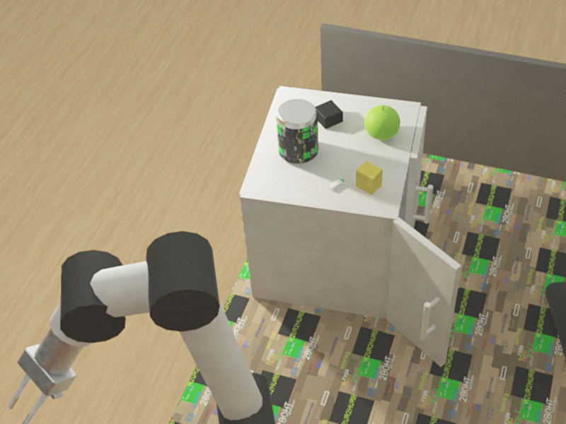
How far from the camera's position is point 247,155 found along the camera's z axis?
3.380 m

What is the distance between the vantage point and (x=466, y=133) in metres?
2.301

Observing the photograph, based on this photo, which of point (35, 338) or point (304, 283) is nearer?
point (304, 283)

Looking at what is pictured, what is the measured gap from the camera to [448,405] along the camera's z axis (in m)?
1.721

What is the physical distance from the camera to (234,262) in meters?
3.033

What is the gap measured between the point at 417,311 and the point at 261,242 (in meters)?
0.335

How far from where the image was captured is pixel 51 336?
1.342 metres

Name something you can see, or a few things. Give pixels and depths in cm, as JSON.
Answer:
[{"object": "block", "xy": [329, 114], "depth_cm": 177.8}]

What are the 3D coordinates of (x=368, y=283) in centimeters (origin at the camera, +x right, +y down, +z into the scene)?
(17.3, 14.3, 178.5)

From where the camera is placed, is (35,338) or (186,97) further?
(186,97)

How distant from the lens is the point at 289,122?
65.10 inches

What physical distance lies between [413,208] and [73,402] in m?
1.364

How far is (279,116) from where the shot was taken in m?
1.666

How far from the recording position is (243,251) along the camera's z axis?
3062 millimetres

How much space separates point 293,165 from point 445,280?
373 mm

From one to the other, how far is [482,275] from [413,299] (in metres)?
0.278

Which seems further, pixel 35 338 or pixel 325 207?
pixel 35 338

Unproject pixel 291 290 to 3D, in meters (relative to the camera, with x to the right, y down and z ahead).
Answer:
(0.019, 0.166, 1.867)
